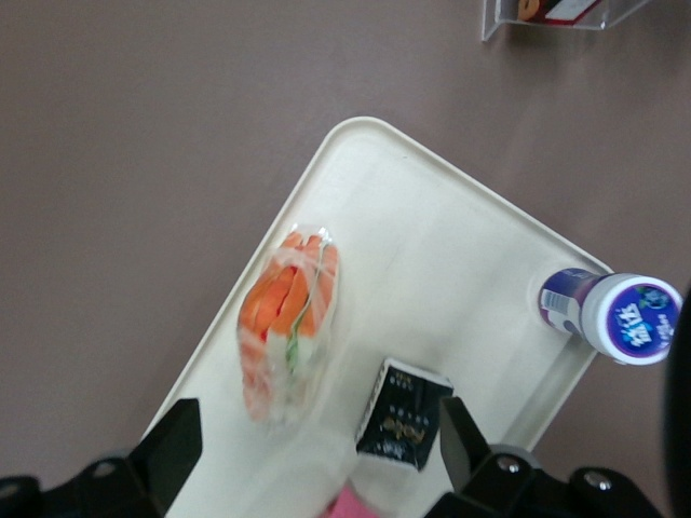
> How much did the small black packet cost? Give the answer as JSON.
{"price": null, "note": "can't tell from the photo"}
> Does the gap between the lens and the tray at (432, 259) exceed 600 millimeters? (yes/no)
No
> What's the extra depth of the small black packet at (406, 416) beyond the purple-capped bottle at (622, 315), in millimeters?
58
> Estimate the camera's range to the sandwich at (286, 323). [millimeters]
223
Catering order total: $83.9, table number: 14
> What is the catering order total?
$83.9
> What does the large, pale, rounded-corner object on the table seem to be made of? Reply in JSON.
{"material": "plastic"}
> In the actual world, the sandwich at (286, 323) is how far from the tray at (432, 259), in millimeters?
145
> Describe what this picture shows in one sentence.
A robot gripper is held over an off-white tray with a clear-wrapped orange and white food item, a black packet and a bit of something pink on it, while a purple and white container lies at the tray's edge.
